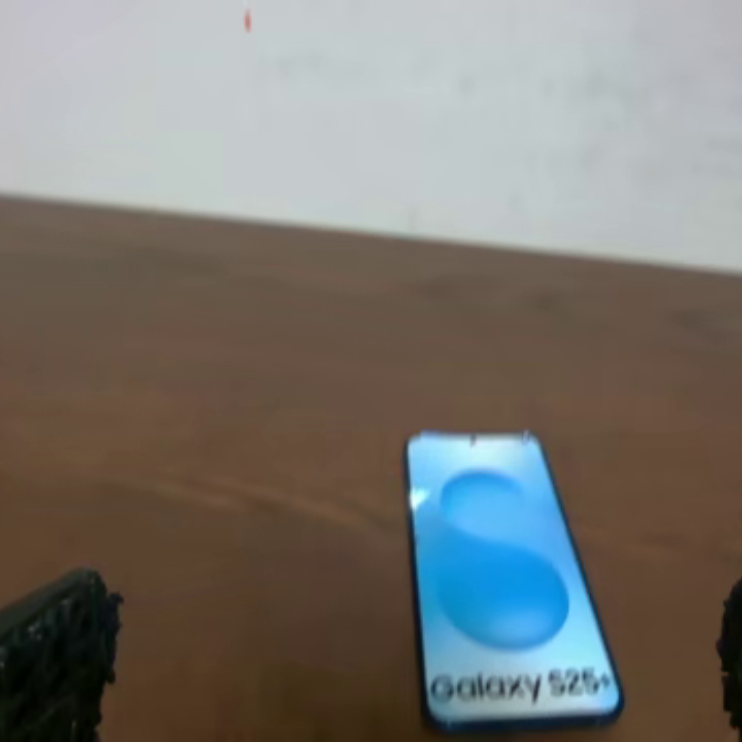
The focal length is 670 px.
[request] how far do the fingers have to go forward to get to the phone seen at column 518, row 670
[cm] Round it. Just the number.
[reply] 11
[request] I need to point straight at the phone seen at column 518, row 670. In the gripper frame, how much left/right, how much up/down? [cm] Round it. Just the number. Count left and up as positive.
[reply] [-4, -14]
